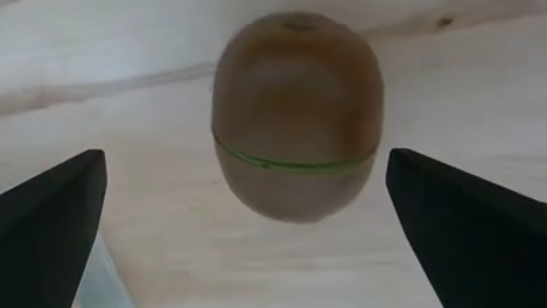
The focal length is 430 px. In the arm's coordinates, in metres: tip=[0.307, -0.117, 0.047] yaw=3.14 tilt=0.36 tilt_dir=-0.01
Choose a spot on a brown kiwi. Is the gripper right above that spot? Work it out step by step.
Brown kiwi: at (298, 78)
Spot straight below the gripper: (264, 150)
Offset right in the image ≈ 0.007 m
Offset up in the image ≈ 0.021 m
Image right, in the arm's axes = (cos(yaw), sin(yaw)) = (cos(3.14), sin(3.14)) = (-1.000, 0.002)
Image up, in the arm's axes = (-sin(yaw), cos(yaw)) = (-0.002, -1.000)
Move = offset right · image right + offset up · image up = 0.007 · (-1.000, 0.002) + 0.021 · (-0.002, -1.000) = (-0.007, -0.021) m
Goal = tip + move = (0.307, -0.117) + (-0.007, -0.021) = (0.300, -0.138) m
Length of the move = √((-0.007)² + (-0.021)²) = 0.022 m
Lined up (within 0.02 m)? 0.022 ≥ 0.02, so no
